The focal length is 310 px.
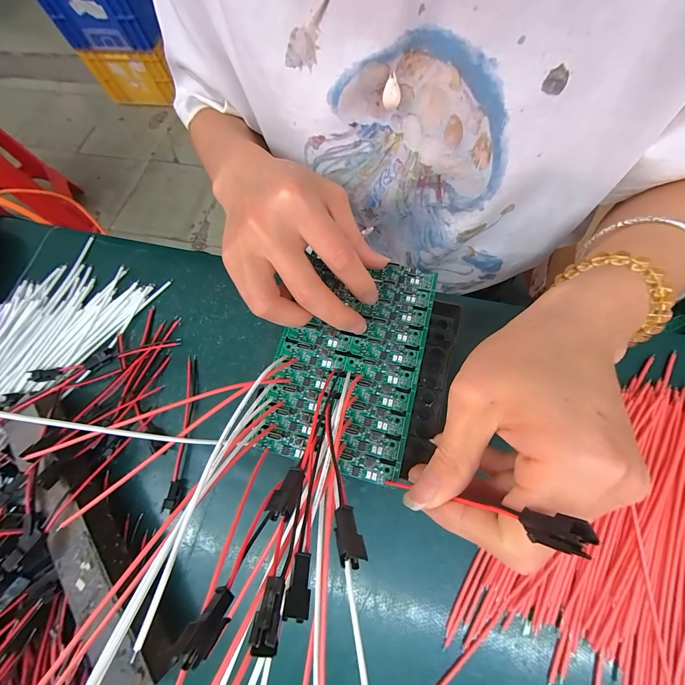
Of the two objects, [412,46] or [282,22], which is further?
[282,22]

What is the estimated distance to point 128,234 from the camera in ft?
3.934

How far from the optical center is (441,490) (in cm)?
13.0

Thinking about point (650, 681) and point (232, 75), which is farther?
point (232, 75)

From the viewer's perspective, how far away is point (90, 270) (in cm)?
26.5

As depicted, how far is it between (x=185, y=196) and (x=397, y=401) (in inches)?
55.32

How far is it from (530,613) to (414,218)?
0.260 metres

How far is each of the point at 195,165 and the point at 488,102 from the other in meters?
1.474

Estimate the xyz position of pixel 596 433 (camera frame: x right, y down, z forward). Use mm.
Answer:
(80, 29, 97)

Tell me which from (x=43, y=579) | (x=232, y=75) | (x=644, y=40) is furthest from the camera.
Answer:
(x=232, y=75)

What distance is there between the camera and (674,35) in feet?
0.457

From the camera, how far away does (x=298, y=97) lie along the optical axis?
20.2 centimetres

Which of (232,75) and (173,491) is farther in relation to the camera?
(232,75)

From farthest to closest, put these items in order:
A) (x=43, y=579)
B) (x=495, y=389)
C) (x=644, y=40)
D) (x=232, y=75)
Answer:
(x=232, y=75)
(x=43, y=579)
(x=644, y=40)
(x=495, y=389)

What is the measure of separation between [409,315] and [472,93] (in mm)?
122

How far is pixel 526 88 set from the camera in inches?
6.06

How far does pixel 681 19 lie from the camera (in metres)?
0.135

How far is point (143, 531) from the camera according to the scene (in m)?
0.195

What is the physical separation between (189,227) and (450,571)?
1.348m

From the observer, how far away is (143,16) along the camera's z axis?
3.822 feet

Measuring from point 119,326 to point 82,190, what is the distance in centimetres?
151.5

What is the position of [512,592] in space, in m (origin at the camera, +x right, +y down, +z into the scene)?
(0.093, 0.136, 0.168)

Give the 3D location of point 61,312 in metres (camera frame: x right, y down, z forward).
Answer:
(-0.224, -0.024, 0.245)
